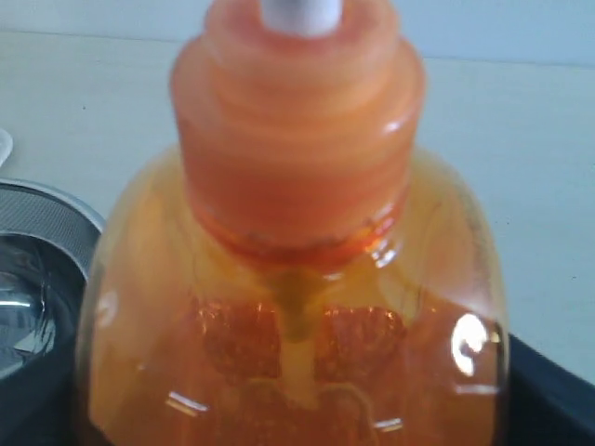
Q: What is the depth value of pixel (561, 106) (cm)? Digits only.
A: 45.4
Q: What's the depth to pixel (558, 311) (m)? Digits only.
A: 0.298
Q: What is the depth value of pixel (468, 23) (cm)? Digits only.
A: 48.3
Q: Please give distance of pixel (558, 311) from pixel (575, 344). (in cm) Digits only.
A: 2.3
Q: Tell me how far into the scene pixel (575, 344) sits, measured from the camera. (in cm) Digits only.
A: 28.3
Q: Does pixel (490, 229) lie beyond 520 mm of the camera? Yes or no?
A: No
